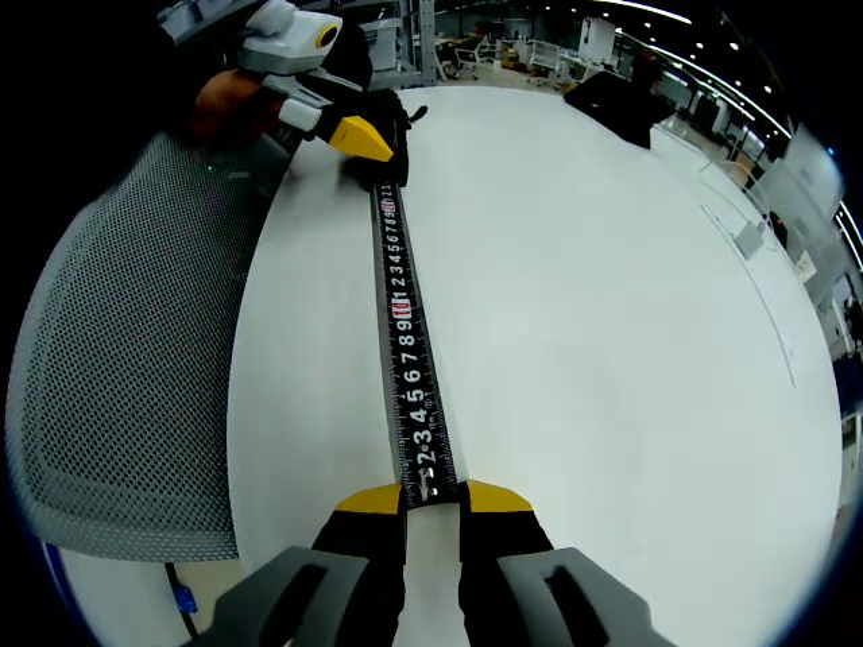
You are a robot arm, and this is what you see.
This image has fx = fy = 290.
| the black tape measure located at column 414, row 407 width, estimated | 1 inch. |
